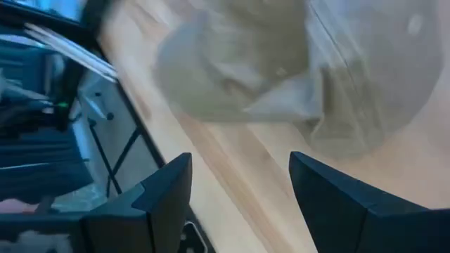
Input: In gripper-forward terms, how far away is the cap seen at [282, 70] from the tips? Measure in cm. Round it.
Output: 14cm
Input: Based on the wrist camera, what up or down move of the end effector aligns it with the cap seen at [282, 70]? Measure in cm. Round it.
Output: 3cm up
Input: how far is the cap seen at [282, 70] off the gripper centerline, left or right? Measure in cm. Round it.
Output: 5cm to the right
